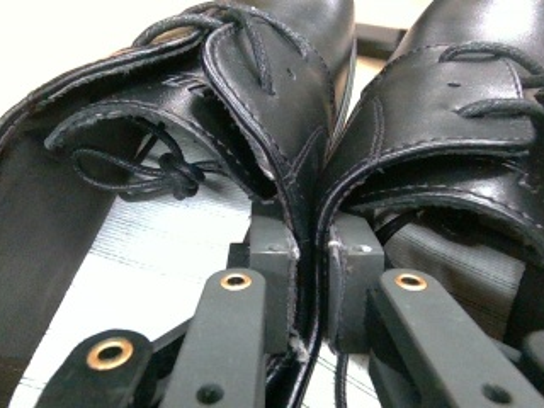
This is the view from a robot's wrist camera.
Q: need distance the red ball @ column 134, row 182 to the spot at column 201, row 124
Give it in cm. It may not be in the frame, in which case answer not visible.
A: not visible
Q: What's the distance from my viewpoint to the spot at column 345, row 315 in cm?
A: 7.8
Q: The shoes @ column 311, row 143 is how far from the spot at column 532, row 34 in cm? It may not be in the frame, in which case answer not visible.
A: 9.3
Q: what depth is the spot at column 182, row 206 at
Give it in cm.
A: 22.8
